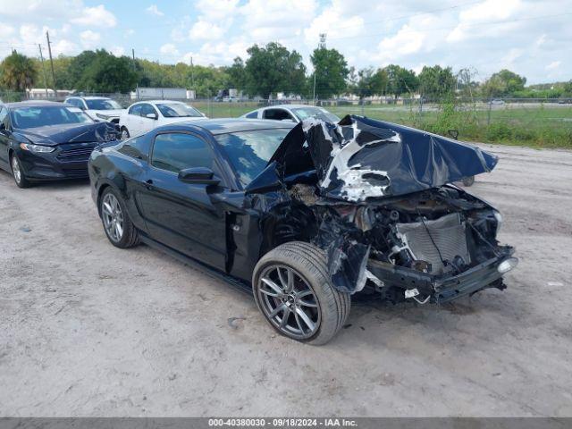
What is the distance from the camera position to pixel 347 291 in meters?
3.20

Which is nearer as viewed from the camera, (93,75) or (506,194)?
(506,194)

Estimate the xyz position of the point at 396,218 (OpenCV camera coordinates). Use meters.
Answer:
(0.86, 0.03, 3.57)

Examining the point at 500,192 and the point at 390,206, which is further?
the point at 500,192

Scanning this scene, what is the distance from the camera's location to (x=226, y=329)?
3777 mm

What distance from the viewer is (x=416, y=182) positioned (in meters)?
3.41

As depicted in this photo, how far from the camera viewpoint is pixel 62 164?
28.1ft

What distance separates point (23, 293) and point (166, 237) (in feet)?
4.70

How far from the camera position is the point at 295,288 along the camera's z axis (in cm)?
353

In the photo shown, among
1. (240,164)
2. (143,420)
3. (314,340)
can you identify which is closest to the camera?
(143,420)

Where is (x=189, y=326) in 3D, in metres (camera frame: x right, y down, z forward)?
(-0.80, 0.93, 3.82)

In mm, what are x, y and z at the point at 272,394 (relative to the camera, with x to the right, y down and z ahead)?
(-89, 1163, 2975)

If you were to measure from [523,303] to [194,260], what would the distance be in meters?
3.06

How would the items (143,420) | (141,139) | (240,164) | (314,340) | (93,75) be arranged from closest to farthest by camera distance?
(143,420) → (314,340) → (240,164) → (141,139) → (93,75)

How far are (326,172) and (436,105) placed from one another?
15899 mm

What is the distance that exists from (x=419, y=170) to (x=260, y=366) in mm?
1858

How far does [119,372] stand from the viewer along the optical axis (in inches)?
126

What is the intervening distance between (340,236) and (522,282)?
2354 millimetres

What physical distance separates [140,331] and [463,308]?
9.08 ft

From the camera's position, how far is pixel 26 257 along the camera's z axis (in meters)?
5.36

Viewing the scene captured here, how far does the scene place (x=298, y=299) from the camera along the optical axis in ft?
11.5

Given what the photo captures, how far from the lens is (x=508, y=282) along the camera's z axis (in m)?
4.56

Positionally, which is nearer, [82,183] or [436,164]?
[436,164]
